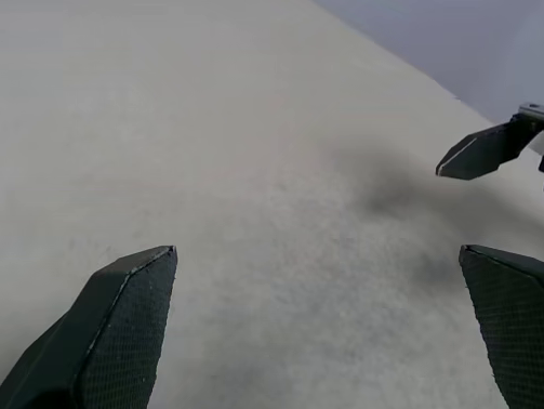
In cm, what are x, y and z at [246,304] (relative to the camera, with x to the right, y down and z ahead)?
(-1.1, 4.4, 18.4)

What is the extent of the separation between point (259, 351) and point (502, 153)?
18.9 cm

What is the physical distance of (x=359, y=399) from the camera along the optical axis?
17.1 cm

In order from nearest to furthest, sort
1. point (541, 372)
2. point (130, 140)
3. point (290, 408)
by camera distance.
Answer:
point (541, 372), point (290, 408), point (130, 140)

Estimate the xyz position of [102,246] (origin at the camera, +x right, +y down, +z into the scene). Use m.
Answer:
(-0.072, 0.018, 0.179)

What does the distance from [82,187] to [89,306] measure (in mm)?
147

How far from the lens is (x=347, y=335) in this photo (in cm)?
19.3

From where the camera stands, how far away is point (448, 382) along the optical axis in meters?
0.194

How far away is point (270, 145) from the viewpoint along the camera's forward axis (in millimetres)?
290

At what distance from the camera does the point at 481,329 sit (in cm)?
9.4

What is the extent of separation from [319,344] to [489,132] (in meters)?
0.160

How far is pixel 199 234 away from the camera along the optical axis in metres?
0.205

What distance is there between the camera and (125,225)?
0.630 ft

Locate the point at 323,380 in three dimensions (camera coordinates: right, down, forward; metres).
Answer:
(0.021, 0.072, 0.171)

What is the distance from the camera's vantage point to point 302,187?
0.267 m

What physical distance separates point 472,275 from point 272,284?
0.112 m

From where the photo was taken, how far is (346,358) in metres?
0.183

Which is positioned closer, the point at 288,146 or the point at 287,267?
the point at 287,267

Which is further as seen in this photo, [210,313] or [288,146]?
[288,146]

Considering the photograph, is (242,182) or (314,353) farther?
(242,182)

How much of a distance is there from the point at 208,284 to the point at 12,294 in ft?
0.243

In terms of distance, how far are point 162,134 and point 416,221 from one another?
6.84 inches

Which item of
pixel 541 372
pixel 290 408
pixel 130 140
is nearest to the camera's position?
pixel 541 372
